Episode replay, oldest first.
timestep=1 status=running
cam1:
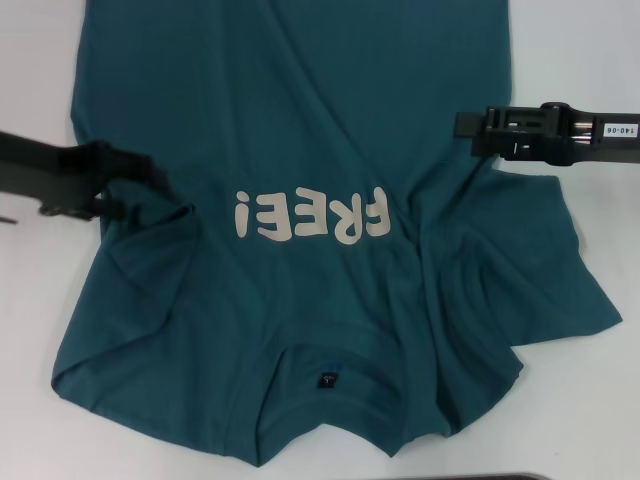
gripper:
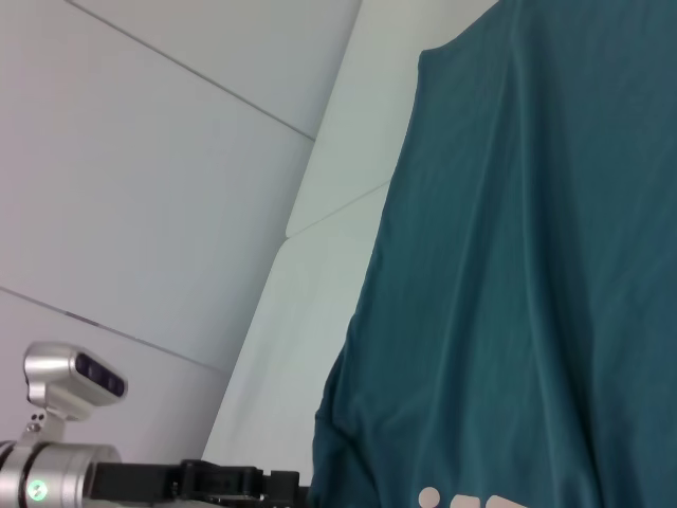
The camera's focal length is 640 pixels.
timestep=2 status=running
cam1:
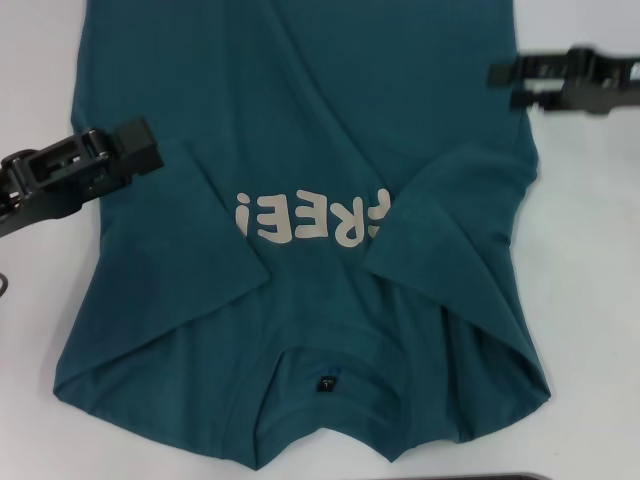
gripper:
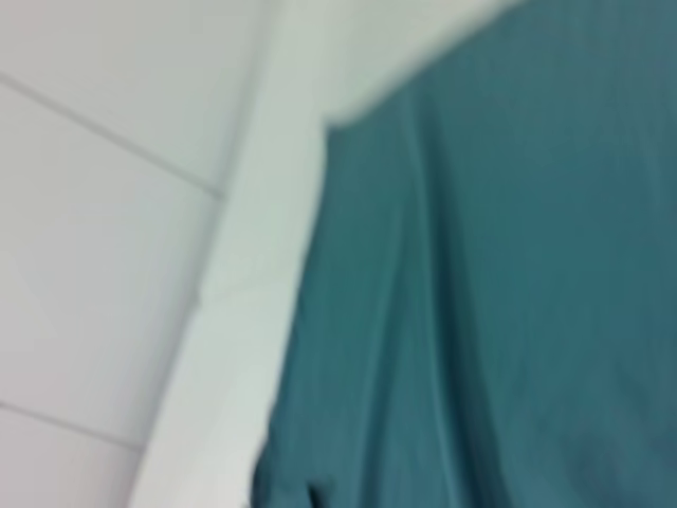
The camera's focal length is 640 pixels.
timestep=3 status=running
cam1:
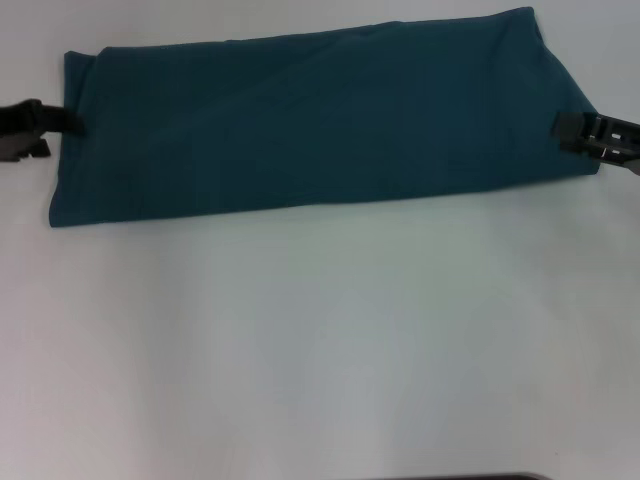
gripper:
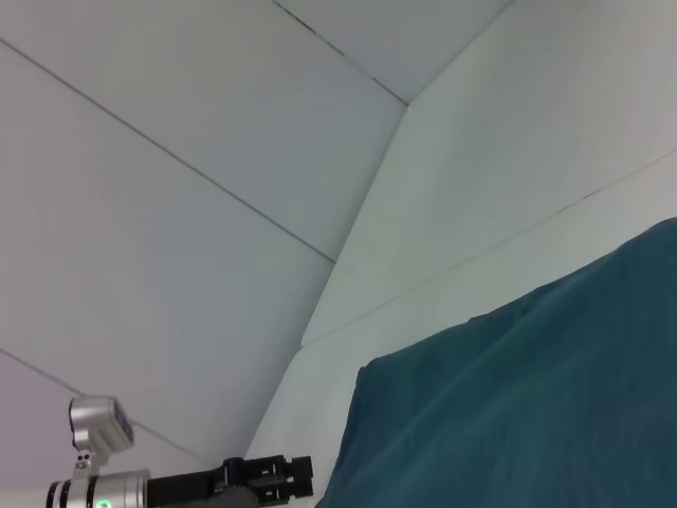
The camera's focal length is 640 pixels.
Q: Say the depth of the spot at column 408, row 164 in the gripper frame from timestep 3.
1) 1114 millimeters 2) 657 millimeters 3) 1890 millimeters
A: 1
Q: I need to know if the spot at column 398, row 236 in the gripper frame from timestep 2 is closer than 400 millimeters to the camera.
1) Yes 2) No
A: 2
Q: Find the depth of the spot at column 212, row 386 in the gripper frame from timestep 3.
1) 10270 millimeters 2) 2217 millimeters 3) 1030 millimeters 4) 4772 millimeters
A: 3
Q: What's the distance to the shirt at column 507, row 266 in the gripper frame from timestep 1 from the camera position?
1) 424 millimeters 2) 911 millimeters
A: 1
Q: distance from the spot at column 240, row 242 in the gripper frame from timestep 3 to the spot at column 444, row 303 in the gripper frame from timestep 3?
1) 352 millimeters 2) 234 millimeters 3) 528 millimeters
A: 3
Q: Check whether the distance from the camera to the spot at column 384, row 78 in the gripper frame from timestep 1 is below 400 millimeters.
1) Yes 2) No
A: 2
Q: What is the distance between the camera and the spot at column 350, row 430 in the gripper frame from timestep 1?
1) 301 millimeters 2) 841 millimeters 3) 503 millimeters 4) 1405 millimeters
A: 3
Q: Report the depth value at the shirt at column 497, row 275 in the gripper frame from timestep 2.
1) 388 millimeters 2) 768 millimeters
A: 1
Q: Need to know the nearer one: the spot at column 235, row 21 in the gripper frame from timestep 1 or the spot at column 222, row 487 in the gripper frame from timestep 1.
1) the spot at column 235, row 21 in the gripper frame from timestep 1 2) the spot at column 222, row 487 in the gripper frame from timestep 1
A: 2
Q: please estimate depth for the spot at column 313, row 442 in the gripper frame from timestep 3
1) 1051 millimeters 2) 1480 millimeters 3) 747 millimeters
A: 3
